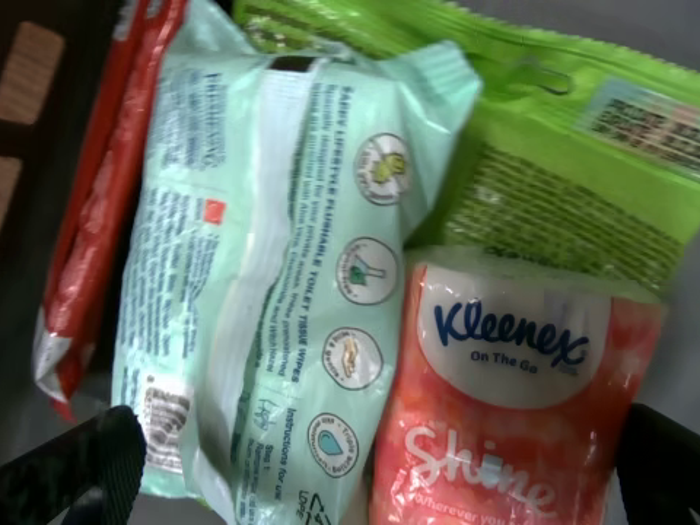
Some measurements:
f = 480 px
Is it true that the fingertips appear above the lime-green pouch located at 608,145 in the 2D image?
no

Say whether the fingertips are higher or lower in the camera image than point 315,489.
higher

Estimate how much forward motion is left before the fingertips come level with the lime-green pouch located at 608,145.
around 48 millimetres

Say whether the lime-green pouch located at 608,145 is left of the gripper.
no

